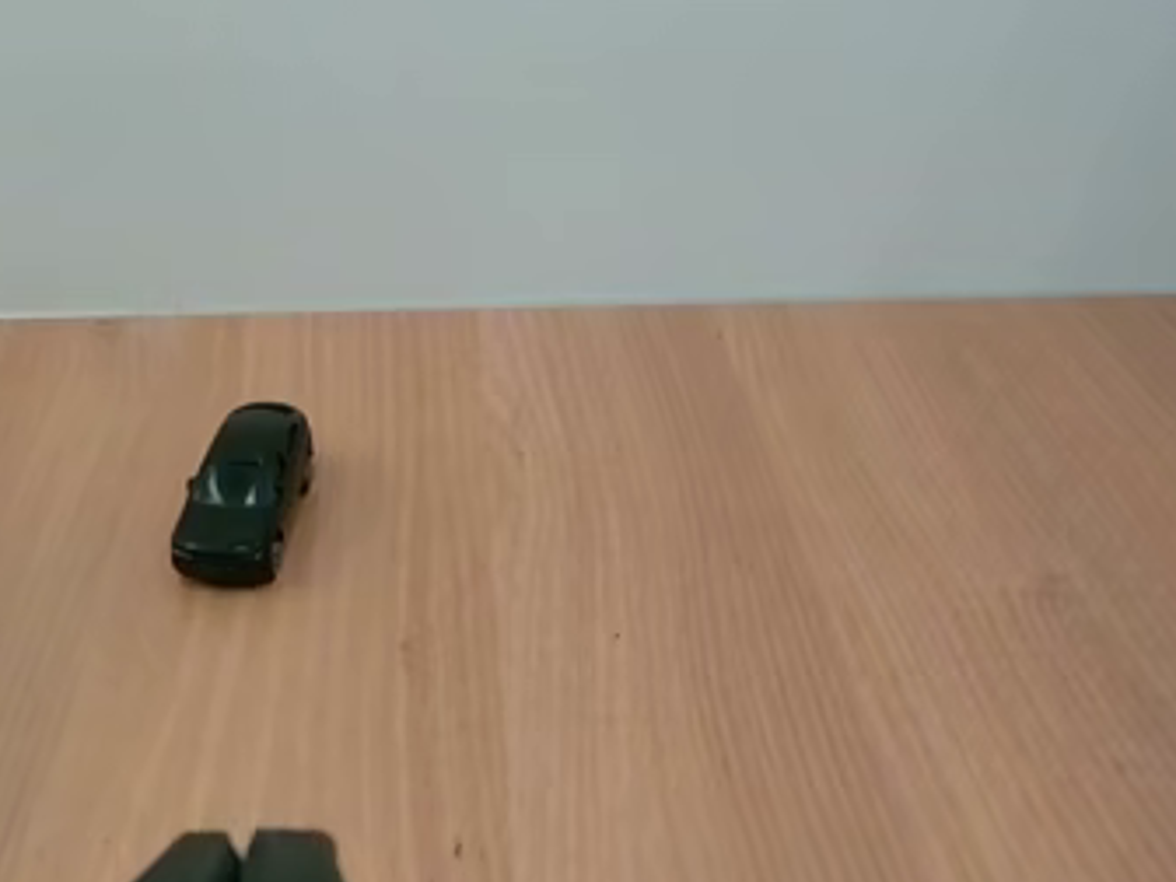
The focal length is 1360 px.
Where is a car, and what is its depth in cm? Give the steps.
Pixel: (260, 463)
Edge pixels: (195, 474), (292, 512)
Size in the image = √((292 - 195)² + (512 - 474)²) = 104 px
True size ≈ 2.9 cm
Distance = focal length × true size / size in the image = 1360 × 2.9 / 104 = 37.9 cm
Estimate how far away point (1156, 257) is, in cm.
47.5
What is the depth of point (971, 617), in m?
0.339
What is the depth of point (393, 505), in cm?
38.6
